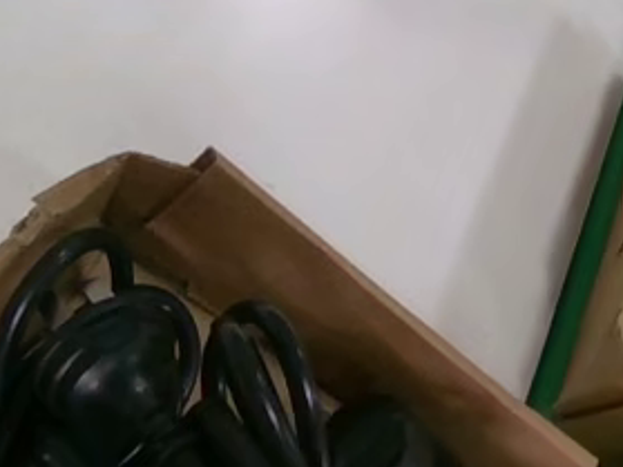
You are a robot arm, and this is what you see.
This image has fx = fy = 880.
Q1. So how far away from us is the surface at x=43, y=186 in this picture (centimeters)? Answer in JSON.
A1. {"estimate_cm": 29.5}

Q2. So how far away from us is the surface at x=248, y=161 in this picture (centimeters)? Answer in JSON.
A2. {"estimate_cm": 34.1}

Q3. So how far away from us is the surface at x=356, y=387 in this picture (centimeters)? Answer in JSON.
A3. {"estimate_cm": 30.7}

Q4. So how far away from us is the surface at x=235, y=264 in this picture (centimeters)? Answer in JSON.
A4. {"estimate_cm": 28.4}

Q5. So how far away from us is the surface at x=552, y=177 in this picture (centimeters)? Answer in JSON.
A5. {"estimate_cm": 43.2}

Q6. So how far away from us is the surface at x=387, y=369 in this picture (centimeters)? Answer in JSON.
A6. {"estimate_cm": 29.6}

